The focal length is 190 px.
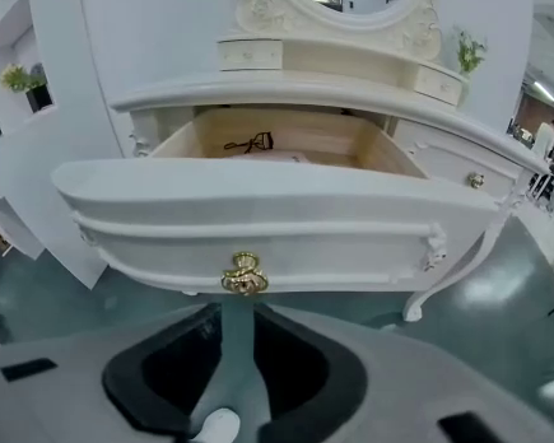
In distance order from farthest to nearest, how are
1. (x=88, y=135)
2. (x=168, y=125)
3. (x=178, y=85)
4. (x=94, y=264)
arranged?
(x=94, y=264) > (x=88, y=135) > (x=168, y=125) > (x=178, y=85)

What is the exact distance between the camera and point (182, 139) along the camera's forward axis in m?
0.236

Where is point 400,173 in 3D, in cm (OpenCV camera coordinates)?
(16.5, -6.0, 23.6)

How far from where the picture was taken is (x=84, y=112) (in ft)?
1.527

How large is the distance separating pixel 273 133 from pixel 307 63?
1.066 ft

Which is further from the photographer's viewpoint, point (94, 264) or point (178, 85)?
point (94, 264)

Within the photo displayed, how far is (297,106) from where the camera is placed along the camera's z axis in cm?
31.0

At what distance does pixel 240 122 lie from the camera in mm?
334

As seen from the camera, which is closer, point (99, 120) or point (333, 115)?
point (333, 115)

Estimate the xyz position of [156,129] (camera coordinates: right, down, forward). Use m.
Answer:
(-0.218, -0.173, 0.283)

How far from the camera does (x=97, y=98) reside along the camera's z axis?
50.8 centimetres

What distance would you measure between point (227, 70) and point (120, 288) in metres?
0.979

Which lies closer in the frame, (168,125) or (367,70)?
(168,125)

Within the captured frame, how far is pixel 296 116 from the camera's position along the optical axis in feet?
1.064

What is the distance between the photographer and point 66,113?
1.264 feet

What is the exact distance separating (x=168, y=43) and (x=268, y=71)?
1.463ft

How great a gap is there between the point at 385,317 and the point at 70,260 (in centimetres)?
139.6

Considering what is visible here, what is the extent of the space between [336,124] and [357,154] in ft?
0.249

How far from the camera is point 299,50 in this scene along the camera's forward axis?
0.416 metres

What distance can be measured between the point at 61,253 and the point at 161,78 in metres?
0.819

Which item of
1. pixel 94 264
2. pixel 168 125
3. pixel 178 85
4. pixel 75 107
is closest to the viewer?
pixel 178 85

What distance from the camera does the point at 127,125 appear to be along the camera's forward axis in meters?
0.646

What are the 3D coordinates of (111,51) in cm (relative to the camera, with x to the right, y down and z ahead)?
(-62.5, -69.3, 41.1)
